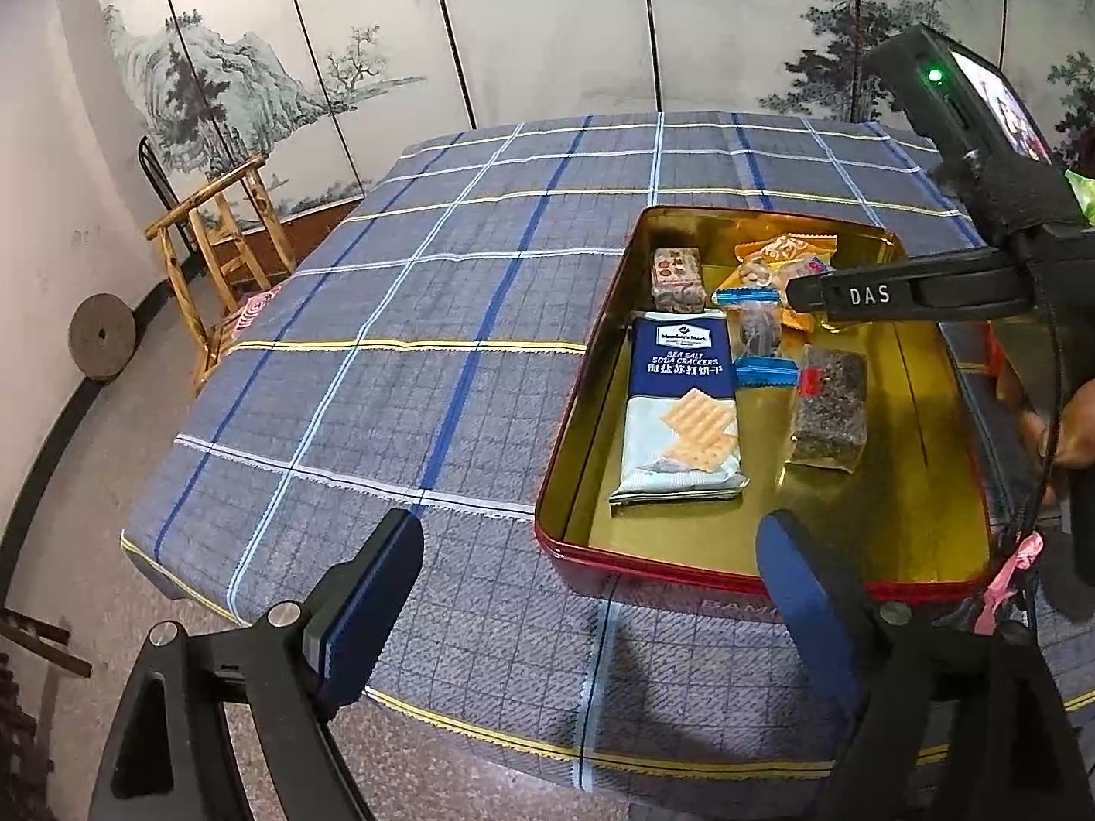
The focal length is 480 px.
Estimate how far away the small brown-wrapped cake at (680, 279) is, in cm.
29.5
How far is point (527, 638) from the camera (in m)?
0.180
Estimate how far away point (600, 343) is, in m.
0.231
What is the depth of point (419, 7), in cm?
88.4
